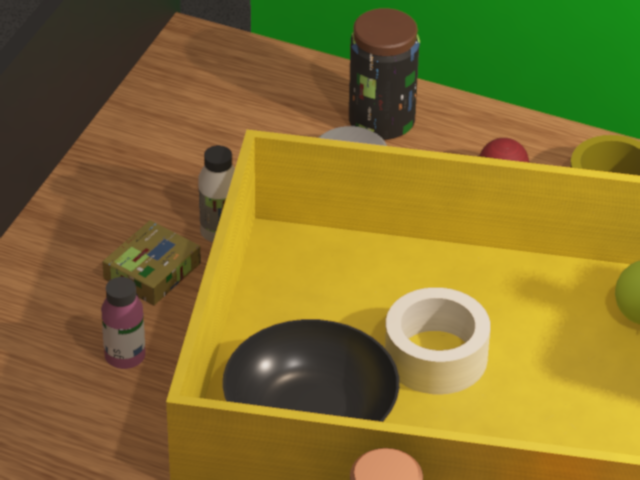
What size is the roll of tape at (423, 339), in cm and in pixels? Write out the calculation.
Actual size ≈ 10.2 cm
Edges: (386, 338), (488, 343)
Apparent size = √((488 - 386)² + (343 - 338)²) = 102 px
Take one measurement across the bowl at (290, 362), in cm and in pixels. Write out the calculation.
Actual size ≈ 16.8 cm
Edges: (231, 355), (398, 377)
Apparent size = √((398 - 231)² + (377 - 355)²) = 168 px
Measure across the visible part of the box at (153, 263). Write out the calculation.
Actual size ≈ 7.3 cm
Edges: (130, 238), (174, 286)
Apparent size = √((174 - 130)² + (286 - 238)²) = 65 px
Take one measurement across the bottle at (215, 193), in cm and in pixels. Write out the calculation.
Actual size ≈ 3.0 cm
Edges: (199, 189), (226, 196)
Apparent size = √((226 - 199)² + (196 - 189)²) = 28 px
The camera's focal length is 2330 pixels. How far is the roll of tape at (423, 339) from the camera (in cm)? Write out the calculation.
Distance = focal length × actual size / apparent size = 2330 × 10.2 / 102 = 233.0 cm
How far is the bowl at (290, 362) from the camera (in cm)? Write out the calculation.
Distance = focal length × actual size / apparent size = 2330 × 16.8 / 168 = 233.0 cm
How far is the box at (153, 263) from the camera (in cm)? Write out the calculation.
Distance = focal length × actual size / apparent size = 2330 × 7.3 / 65 = 261.7 cm
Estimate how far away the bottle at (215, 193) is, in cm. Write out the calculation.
Distance = focal length × actual size / apparent size = 2330 × 3.0 / 28 = 249.6 cm
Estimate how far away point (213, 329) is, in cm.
234.9
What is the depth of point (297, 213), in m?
2.530
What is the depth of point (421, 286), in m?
2.471
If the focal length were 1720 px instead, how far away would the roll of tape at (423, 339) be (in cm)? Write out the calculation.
Distance = focal length × actual size / apparent size = 1720 × 10.2 / 102 = 172.0 cm
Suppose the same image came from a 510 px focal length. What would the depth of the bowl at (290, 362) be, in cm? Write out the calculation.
Distance = focal length × actual size / apparent size = 510 × 16.8 / 168 = 51.0 cm
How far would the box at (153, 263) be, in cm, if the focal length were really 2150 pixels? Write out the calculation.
Distance = focal length × actual size / apparent size = 2150 × 7.3 / 65 = 241.5 cm
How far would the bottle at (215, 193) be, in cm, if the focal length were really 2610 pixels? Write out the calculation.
Distance = focal length × actual size / apparent size = 2610 × 3.0 / 28 = 279.6 cm
